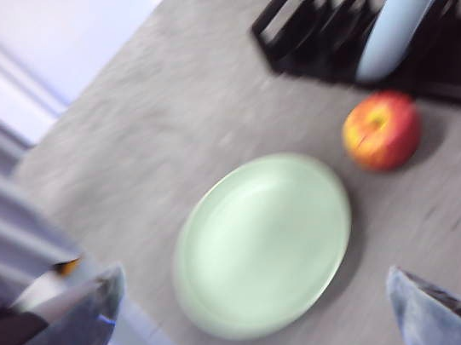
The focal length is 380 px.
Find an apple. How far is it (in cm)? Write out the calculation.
Location: (382, 129)
Edges: (342, 131), (420, 131)
Apparent size = 420 - 342 = 78 px
Actual size ≈ 7.3 cm
Depth = focal length · actual size / apparent size = 380 · 7.3 / 78 = 35.6 cm
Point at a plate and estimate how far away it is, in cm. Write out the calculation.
Location: (265, 243)
Edges: (189, 319), (335, 174)
Apparent size = √((335 - 189)² + (319 - 174)²) = 206 px
Actual size ≈ 23.0 cm
Depth = focal length · actual size / apparent size = 380 · 23.0 / 206 = 42.4 cm
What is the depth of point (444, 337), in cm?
9.8
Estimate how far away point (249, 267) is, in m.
0.424
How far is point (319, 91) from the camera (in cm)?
50.9
